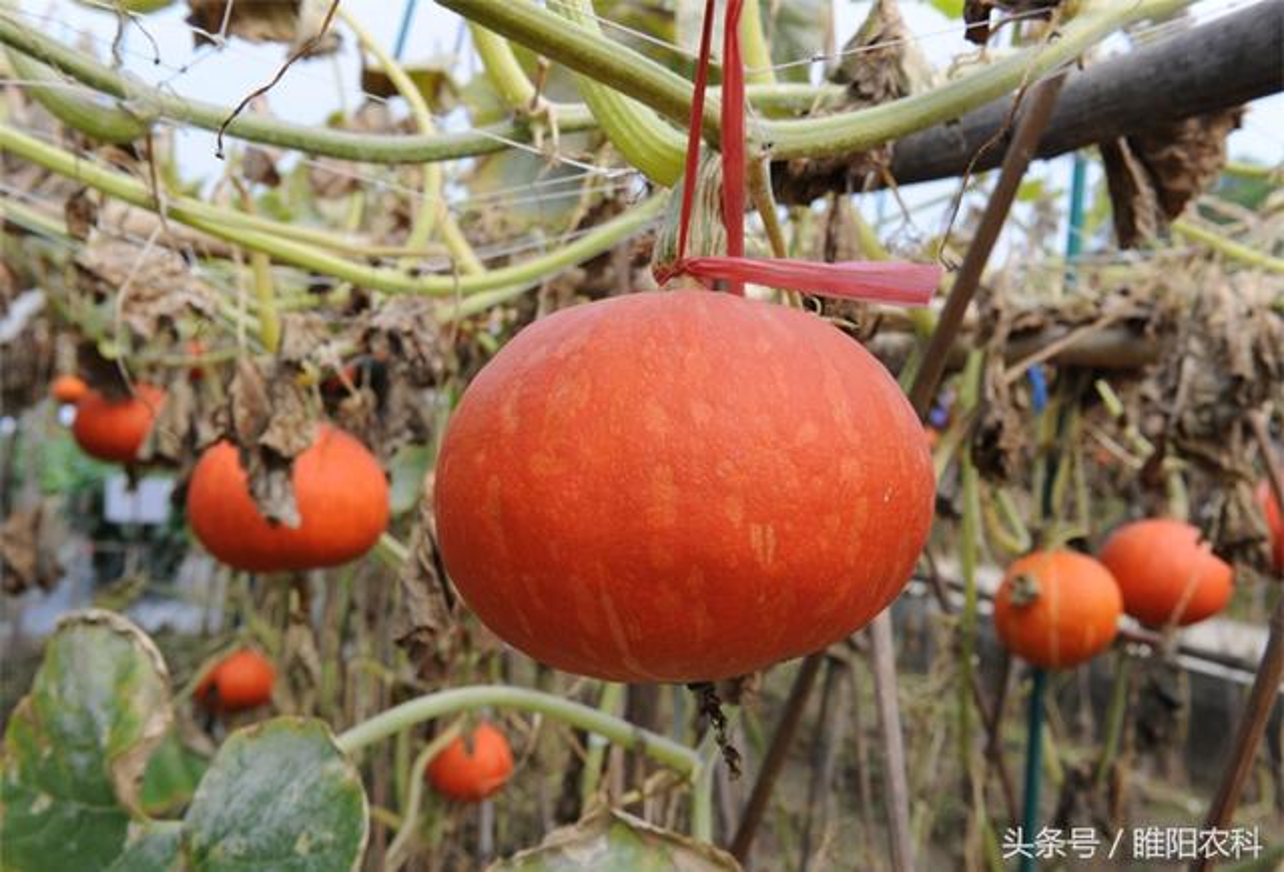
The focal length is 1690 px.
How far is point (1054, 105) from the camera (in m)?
0.954
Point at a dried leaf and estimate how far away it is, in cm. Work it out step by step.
Location: (269, 436)
Endpoints: (257, 365), (279, 522)
Size in pixels = sqrt((279 - 257)**2 + (522 - 365)**2) = 159 px
True size ~ 11.1 cm
Depth = focal length * true size / size in pixels = 1690 * 11.1 / 159 = 118.0 cm
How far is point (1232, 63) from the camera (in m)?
0.868
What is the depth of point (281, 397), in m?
1.200
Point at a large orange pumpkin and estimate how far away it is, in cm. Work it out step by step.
Location: (681, 488)
Endpoints: (436, 500), (929, 476)
Size in pixels = sqrt((929 - 436)**2 + (500 - 476)**2) = 494 px
True size ~ 21.0 cm
Depth = focal length * true size / size in pixels = 1690 * 21.0 / 494 = 71.8 cm
